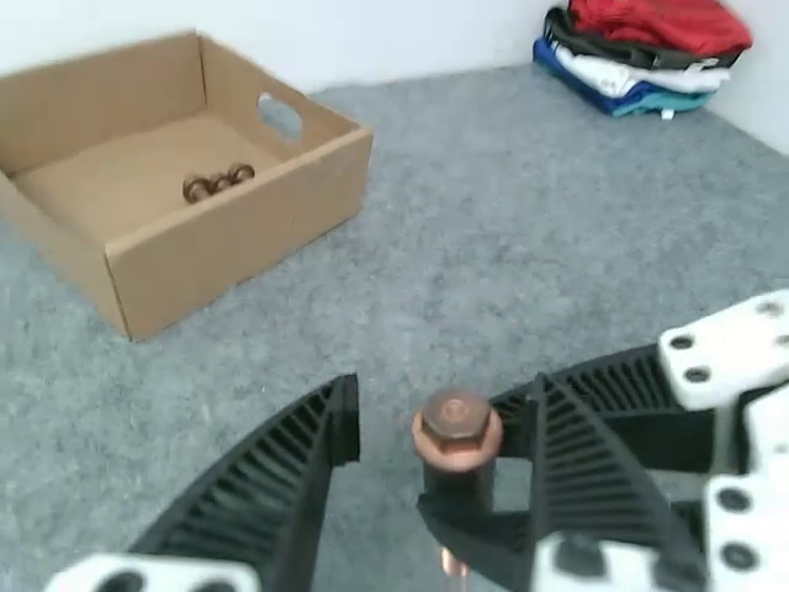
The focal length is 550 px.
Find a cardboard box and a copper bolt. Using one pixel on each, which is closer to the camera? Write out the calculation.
Cardboard box: at (233, 247), depth ~ 32.5 cm
Copper bolt: at (456, 429), depth ~ 12.5 cm
Comparison: 12.5 < 32.5
Answer: copper bolt
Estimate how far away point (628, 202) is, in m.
0.489
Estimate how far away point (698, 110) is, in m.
0.658
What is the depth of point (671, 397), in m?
0.137
